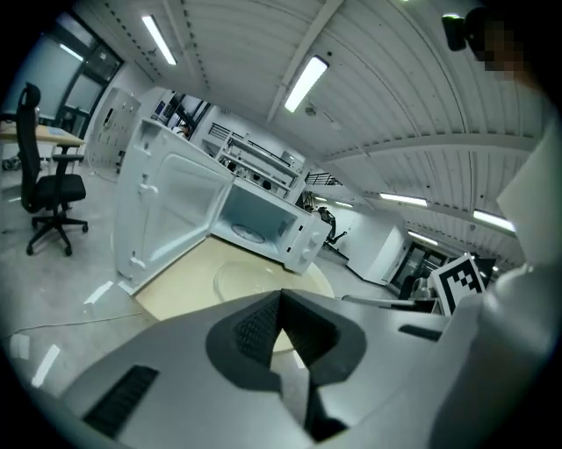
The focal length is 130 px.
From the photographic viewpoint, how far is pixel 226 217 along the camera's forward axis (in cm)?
65.0

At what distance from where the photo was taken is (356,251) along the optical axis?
475.7cm

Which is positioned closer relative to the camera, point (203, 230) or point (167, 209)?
point (167, 209)

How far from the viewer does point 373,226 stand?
4.487m

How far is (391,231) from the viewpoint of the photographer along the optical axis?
3854 mm

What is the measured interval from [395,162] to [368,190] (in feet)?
6.789

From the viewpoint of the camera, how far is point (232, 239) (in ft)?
1.604

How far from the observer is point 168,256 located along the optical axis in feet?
0.747

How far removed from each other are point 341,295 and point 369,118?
3.273 metres

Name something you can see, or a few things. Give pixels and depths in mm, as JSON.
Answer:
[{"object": "plate", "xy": [255, 281], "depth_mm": 376}]

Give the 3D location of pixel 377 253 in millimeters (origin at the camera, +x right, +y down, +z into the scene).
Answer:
(3434, 1006, 4065)

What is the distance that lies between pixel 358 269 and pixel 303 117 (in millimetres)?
5121

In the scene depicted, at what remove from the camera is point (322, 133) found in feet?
8.550

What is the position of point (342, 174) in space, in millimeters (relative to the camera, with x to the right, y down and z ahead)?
(1967, -1634, 3879)

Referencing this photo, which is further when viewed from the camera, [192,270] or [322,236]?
[322,236]

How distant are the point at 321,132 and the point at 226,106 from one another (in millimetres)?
2517

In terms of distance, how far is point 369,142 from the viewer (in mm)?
2057

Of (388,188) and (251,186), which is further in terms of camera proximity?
(388,188)
